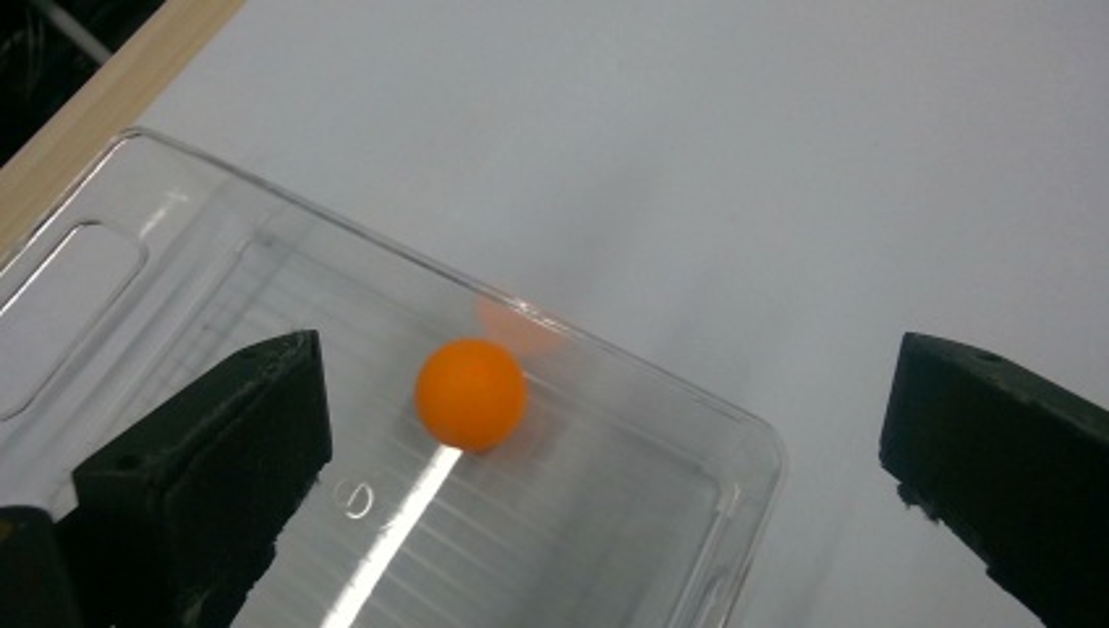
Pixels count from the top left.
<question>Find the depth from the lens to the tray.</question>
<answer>21.1 cm</answer>
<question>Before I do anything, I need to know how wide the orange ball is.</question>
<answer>3.8 cm</answer>
